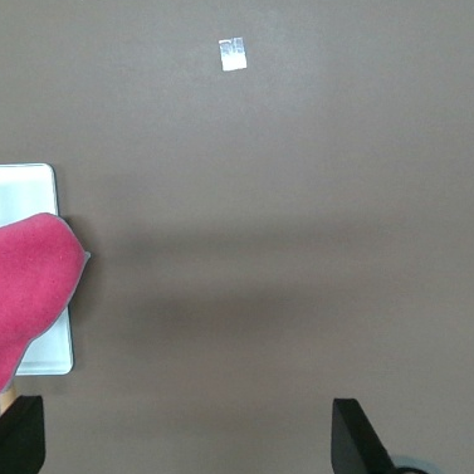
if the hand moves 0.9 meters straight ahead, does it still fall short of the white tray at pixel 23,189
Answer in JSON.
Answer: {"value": false}
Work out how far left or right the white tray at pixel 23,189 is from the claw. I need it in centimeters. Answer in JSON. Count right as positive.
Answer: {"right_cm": -20.1}
